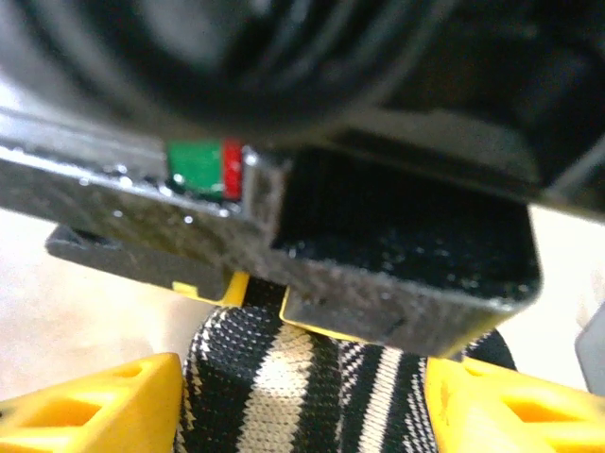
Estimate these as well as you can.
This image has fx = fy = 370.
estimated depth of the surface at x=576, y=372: 0.261 metres.
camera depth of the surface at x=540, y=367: 0.235 metres.
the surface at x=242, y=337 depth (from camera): 0.098 metres.
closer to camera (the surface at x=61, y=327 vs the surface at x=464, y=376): The surface at x=464, y=376.
